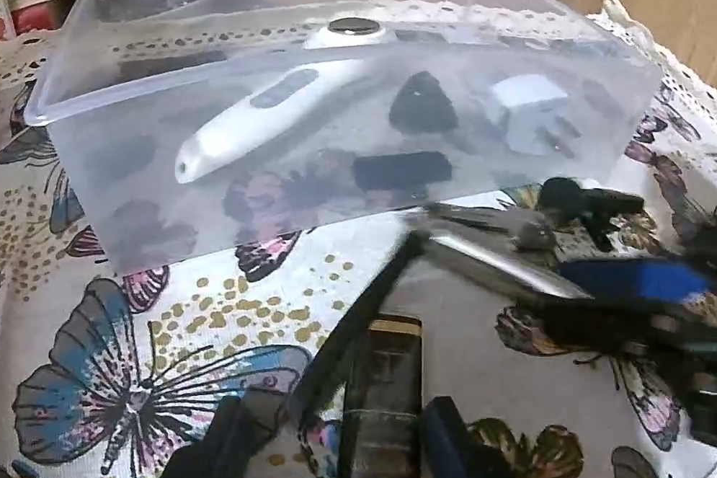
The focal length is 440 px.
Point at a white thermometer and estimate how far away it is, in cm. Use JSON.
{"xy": [265, 109], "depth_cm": 11.5}
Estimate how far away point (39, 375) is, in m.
0.121
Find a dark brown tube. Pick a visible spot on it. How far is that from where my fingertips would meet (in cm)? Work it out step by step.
Where the fingertips would meet: pixel (336, 412), depth ~ 13.1 cm
Dark brown tube: pixel (384, 458), depth ~ 10.8 cm
Forward = object depth - fingertip depth = 10.8 - 13.1 = -2.3 cm
Right of the fingertips ~ 1.2 cm
Down from the fingertips ~ 0.7 cm
Distance = sqrt(forward**2 + right**2 + down**2) = sqrt((-2.3)**2 + 1.2**2 + 0.7**2) = 2.7 cm
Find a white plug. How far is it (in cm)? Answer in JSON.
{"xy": [528, 116], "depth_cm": 15.4}
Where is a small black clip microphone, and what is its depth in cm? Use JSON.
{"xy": [589, 199], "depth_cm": 16.9}
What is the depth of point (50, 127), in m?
0.088
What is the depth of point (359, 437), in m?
0.112
